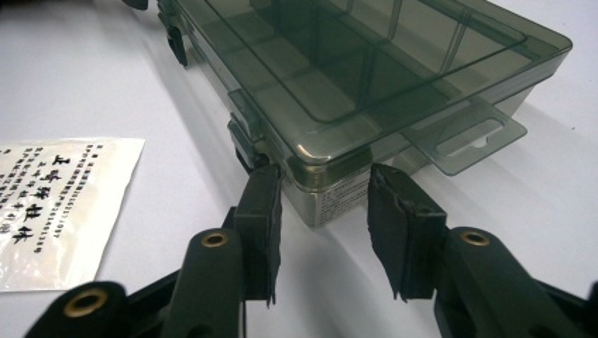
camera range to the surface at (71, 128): 16.8 centimeters
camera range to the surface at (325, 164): 9.3 centimeters
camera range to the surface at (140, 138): 16.3 centimeters
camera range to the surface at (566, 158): 15.1 centimeters
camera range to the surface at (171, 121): 17.1 centimeters
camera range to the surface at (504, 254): 6.1 centimeters
